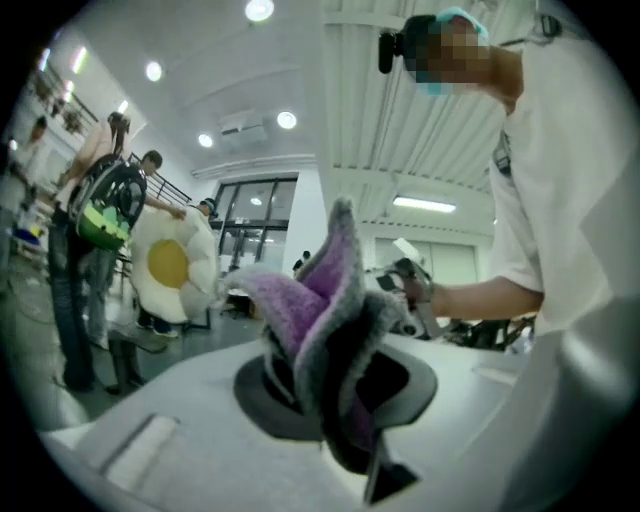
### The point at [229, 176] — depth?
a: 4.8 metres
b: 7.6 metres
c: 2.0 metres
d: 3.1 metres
a

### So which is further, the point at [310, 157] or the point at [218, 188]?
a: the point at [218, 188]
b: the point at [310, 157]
a

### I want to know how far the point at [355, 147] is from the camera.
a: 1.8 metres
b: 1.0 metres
a

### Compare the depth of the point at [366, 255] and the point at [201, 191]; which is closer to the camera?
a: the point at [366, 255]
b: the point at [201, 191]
a

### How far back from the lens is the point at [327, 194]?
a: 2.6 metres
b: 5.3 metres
a

